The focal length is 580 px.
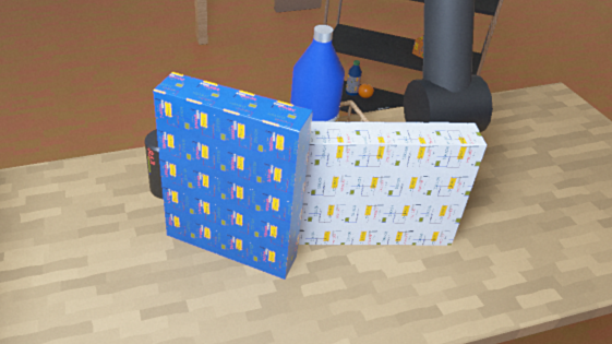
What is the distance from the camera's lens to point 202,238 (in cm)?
96.1

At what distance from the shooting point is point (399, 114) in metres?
1.326

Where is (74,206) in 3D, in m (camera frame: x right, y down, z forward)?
(-0.417, 0.064, 1.022)

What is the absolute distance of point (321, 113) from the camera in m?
1.003

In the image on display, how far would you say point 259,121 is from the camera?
0.765 m

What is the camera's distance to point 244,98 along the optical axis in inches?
31.39

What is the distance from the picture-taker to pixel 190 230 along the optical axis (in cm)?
96.1

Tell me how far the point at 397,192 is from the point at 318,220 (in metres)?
0.136

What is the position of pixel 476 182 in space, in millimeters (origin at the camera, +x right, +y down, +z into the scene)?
(326, 20, 1170)

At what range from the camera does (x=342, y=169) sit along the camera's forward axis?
2.961 ft

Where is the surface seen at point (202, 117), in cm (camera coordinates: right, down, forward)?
(-14.3, -7.5, 79.5)

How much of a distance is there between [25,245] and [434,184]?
67.8cm

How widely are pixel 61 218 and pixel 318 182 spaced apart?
461 millimetres

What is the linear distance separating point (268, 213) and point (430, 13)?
1.339ft

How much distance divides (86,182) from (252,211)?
15.29 inches

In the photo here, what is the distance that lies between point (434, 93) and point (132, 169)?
22.74 inches

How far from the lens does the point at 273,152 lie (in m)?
0.789

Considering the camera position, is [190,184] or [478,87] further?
[478,87]

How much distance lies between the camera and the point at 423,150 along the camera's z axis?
0.891 meters
